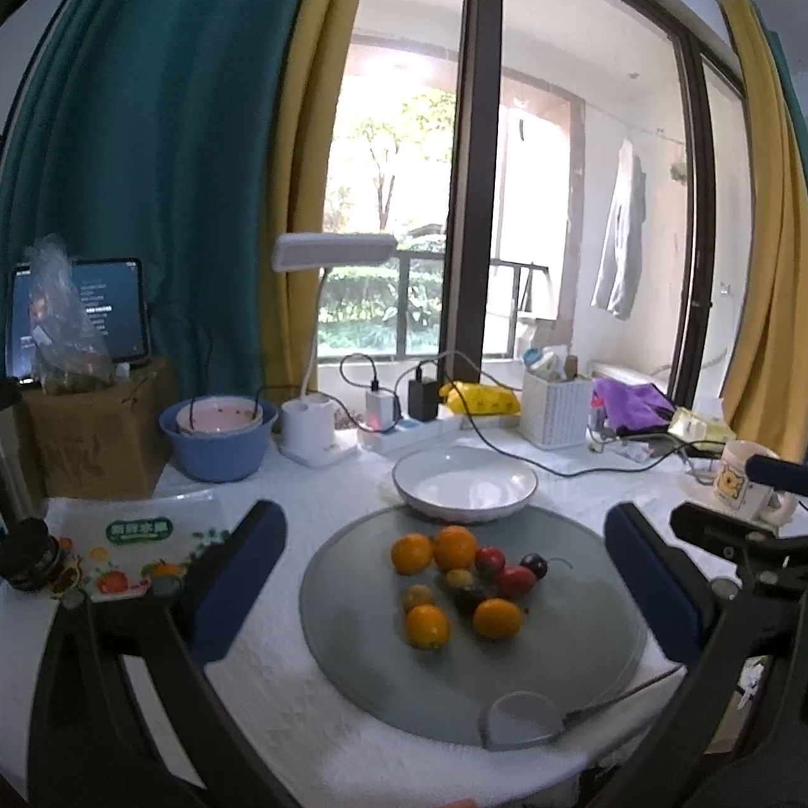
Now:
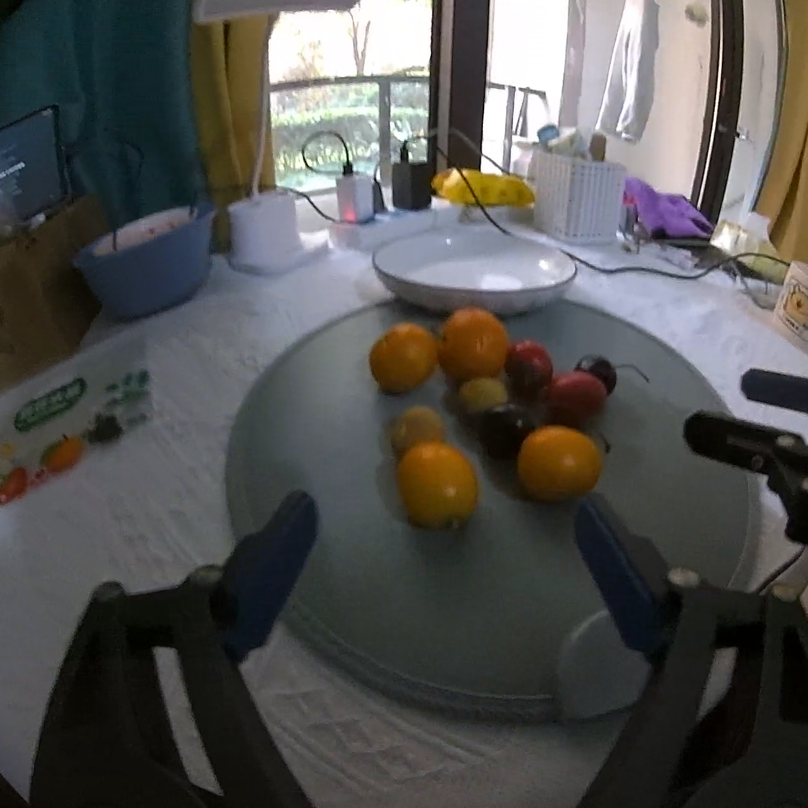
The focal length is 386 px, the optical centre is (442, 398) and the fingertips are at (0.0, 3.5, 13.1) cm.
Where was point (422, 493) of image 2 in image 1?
[419, 630]
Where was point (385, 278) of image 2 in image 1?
[400, 490]
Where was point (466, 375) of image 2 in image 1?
[449, 566]
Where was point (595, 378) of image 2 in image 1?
[530, 570]
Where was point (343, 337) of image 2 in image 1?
[370, 532]
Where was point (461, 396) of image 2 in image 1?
[446, 578]
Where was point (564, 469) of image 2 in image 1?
[499, 623]
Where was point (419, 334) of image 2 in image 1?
[422, 541]
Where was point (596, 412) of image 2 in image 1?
[527, 591]
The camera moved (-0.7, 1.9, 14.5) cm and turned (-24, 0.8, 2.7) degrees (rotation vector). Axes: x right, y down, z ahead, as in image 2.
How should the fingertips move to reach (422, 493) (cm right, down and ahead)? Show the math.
In image 1: (419, 630)
Lens distortion: too large to triangulate
Depth ≈ 14.1 cm
Right of the camera = (x - centre x) * depth / focal length = (422 - 442) * 14.1 / 386 = -0.7 cm
Down from the camera = (y - centre y) * depth / focal length = (493 - 398) * 14.1 / 386 = 3.5 cm
From the fingertips = (right, down, depth) - fingertips = (-0.7, 3.5, 14.1) - (0.0, 3.5, 13.1) = (-0.7, 0.0, 1.0) cm
If I closed now, would that point be between the fingertips? maybe
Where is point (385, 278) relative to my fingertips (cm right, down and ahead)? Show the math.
In image 1: (400, 490)
Lens distortion: too large to triangulate
Depth ≈ 27.8 cm
Right of the camera ≈ -4.3 cm
Down from the camera ≈ -9.0 cm
From the fingertips = (right, down, depth) - fingertips = (-4.3, -9.0, 27.8) - (0.0, 3.5, 13.1) = (-4.3, -12.5, 14.7) cm
If I closed now, would that point be between the fingertips? no
